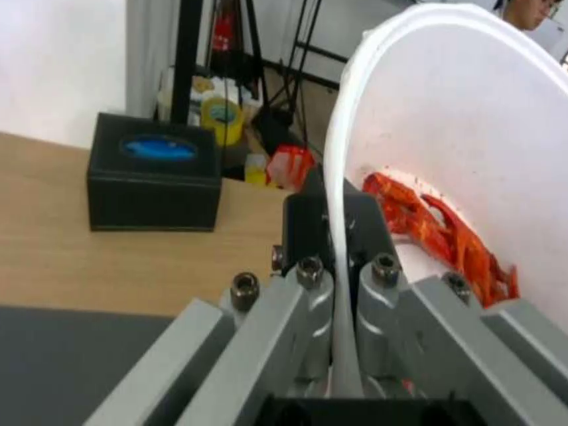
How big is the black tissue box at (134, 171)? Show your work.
Real size ≈ 20.4 cm
Edge pixels: (87, 171), (221, 171)
Size in pixels = 221 - 87 = 134 px
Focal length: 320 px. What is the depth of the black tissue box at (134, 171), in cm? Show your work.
Depth = focal length · real size / size in pixels = 320 · 20.4 / 134 = 48.7 cm
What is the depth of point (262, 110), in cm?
218.9
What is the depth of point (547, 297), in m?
0.214
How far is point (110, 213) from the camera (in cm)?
51.8
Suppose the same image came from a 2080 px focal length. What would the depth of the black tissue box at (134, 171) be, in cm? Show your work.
Depth = focal length · real size / size in pixels = 2080 · 20.4 / 134 = 316.7 cm
